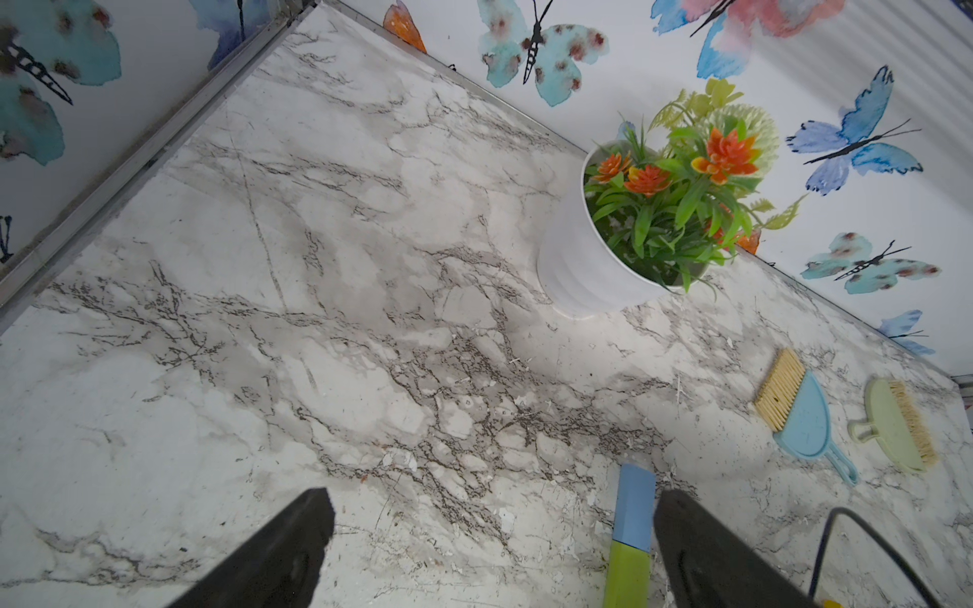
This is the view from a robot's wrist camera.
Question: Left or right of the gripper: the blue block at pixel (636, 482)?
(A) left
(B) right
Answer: B

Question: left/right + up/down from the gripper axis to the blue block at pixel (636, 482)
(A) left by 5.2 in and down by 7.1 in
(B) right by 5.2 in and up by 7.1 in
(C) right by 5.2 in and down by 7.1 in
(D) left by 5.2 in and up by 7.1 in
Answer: C

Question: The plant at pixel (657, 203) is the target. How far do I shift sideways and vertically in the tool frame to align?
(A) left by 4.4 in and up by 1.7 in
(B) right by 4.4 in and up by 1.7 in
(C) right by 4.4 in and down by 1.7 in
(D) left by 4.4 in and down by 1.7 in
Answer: B

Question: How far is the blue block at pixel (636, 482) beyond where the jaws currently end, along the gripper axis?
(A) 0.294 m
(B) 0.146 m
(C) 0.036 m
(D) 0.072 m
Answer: B

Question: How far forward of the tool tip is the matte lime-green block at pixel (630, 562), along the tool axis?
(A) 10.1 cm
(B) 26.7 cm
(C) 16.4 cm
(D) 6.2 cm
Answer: A

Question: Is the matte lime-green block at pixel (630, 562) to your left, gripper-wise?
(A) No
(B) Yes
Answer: A

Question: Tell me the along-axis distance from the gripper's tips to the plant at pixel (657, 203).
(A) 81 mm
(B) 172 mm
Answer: B

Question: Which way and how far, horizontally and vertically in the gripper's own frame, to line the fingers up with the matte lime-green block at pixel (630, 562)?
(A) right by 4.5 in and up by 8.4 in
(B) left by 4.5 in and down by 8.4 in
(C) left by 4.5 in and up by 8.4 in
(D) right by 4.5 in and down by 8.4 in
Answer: D

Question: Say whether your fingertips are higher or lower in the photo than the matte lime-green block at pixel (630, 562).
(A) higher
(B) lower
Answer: A

